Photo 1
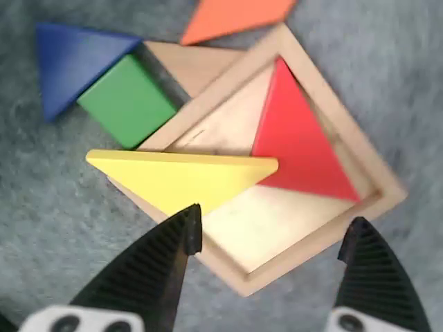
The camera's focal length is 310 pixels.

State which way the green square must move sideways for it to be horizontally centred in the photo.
Right.

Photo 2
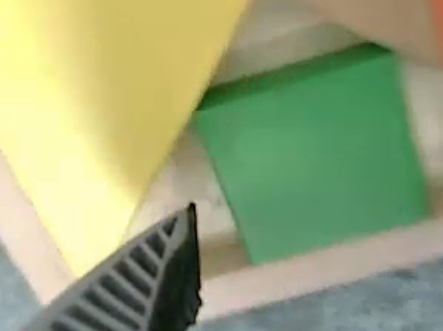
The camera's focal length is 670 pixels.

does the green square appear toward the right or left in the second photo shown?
Right.

